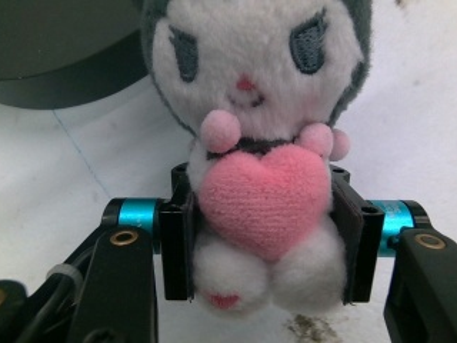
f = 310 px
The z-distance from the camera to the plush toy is 0.059 m.
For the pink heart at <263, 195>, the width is 0.026 m.
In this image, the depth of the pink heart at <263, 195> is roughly 0.061 m.
